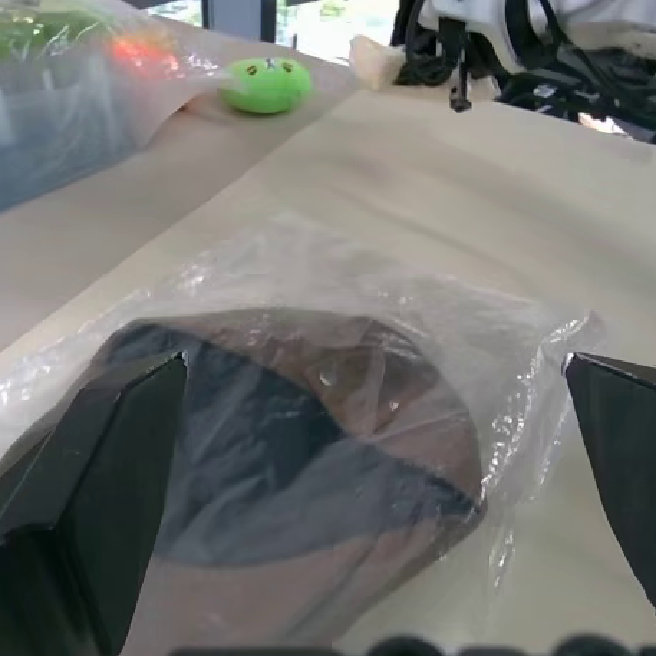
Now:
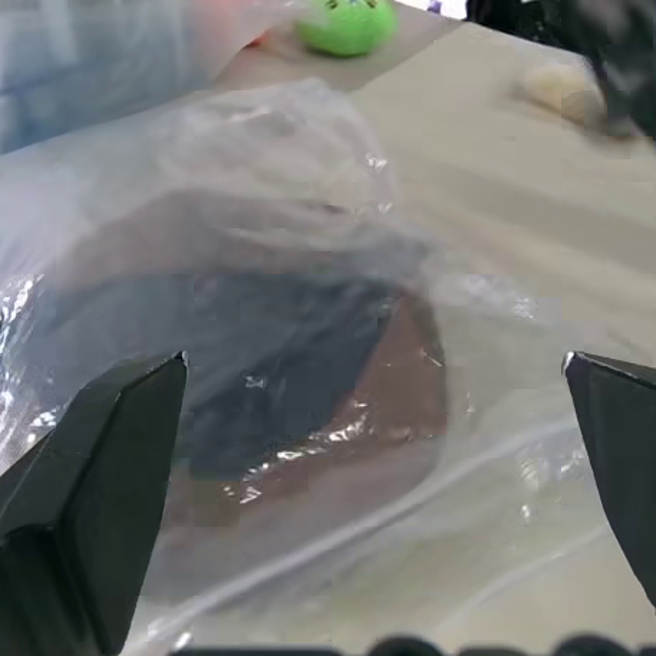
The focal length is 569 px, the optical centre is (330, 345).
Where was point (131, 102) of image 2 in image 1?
[67, 173]
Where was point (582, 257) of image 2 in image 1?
[482, 288]
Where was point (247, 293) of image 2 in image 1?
[180, 346]
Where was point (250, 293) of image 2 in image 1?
[183, 346]
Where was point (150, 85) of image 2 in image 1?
[84, 156]
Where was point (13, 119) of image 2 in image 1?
out of view
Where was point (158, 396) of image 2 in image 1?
on the gripper
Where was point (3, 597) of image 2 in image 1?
on the gripper
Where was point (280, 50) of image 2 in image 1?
[207, 112]
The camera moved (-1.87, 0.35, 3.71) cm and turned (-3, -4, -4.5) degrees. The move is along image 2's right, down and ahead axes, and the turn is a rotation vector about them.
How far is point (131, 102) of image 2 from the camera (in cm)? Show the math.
Same point in image 1: (67, 173)
Lens distortion: small
With the camera's turn undone = (67, 173) rotated by (3, 4, 4.5) degrees = (125, 127)
Disparity in y = 127 − 102 = 25 px
Pixels from centre = 127 − 345 = -218 px
Depth = (focal length × move down − pixels from centre × move ahead) ÷ disparity = (569 × 0.35 − (-218) × 3.71) ÷ 25 = (199.15 − (-808.78)) ÷ 25 = 1007.93 ÷ 25 = 40.3 cm
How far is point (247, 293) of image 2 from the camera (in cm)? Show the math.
Same point in image 1: (180, 346)
Lens distortion: small
With the camera's turn undone = (180, 346) rotated by (3, 4, 4.5) degrees = (223, 306)
Disparity in x = 223 − 247 = -24 px
Pixels from centre = 223 − 330 = -107 px
Depth = (focal length × move right − pixels from centre × move ahead) ÷ disparity = (569 × (-1.87) − (-107) × 3.71) ÷ (-24) = (-1064.03 − (-396.97)) ÷ (-24) = -667.06 ÷ (-24) = 27.8 cm
